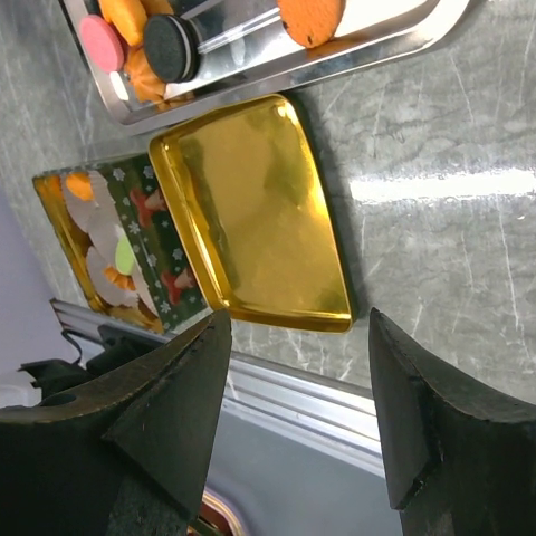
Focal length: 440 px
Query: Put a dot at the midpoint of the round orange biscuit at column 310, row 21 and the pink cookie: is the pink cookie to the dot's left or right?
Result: left
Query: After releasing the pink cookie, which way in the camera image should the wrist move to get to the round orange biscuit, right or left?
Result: right
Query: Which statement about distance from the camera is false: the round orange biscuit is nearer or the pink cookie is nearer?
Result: the pink cookie is nearer
